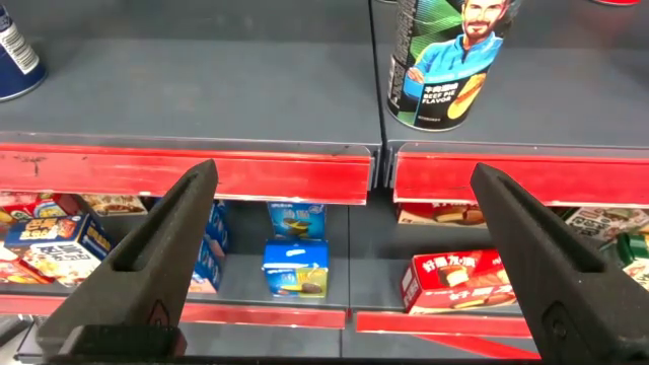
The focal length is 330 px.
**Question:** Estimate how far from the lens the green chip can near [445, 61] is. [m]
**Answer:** Approximately 0.217 metres

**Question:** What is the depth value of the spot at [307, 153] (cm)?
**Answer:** Approximately 25.5 centimetres

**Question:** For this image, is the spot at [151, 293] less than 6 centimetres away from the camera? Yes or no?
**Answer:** No

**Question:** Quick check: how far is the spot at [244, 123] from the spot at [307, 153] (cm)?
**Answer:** Approximately 5.8 centimetres

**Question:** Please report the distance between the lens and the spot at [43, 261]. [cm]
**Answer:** Approximately 51.6 centimetres

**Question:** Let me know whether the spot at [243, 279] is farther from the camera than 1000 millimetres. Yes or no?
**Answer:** No

